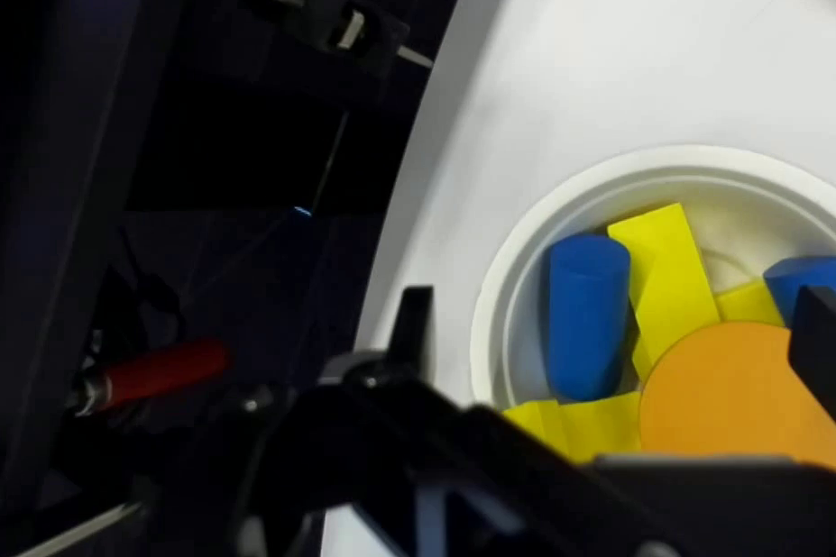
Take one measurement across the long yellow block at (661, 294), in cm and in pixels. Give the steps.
True size ~ 2.9 cm
Endpoints: (632, 304), (708, 279)
Size in pixels = sqrt((708 - 632)**2 + (304 - 279)**2) = 80 px
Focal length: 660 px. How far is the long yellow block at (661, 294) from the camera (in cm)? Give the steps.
Distance from the camera = focal length * true size / size in pixels = 660 * 2.9 / 80 = 23.9 cm
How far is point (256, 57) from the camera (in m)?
1.19
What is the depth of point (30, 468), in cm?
21.5
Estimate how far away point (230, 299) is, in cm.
123.5
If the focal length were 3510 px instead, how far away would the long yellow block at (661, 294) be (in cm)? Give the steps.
Distance from the camera = focal length * true size / size in pixels = 3510 * 2.9 / 80 = 127.2 cm
